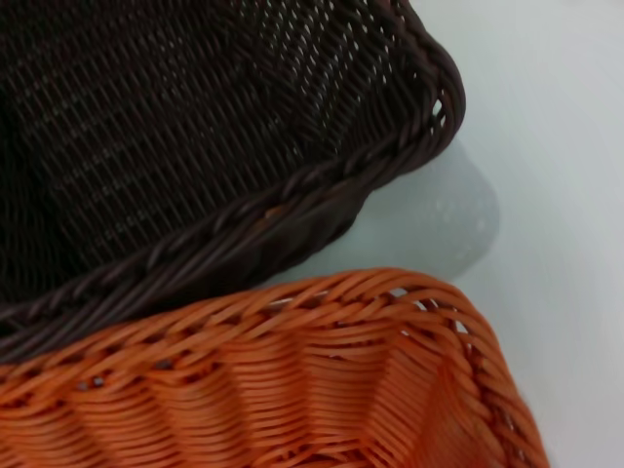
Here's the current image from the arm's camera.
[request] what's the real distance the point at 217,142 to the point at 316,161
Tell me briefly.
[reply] Straight-line distance, the point at 217,142 to the point at 316,161: 5.1 cm.
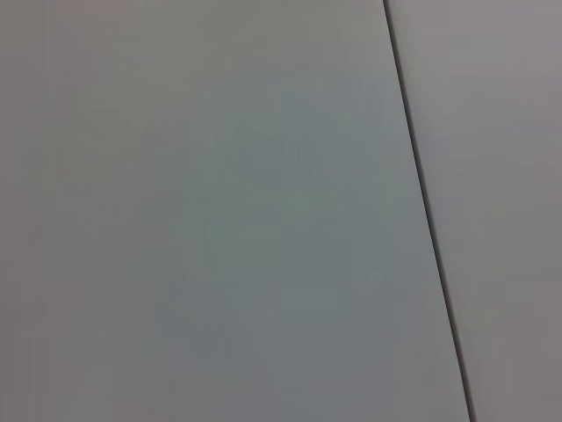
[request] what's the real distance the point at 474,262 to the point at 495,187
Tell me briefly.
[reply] Straight-line distance, the point at 474,262 to the point at 495,187: 4.9 cm.
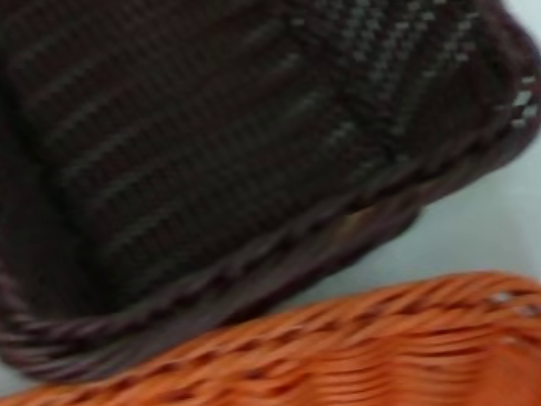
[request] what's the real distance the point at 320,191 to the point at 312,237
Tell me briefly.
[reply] Straight-line distance, the point at 320,191 to the point at 312,237: 10.3 cm.
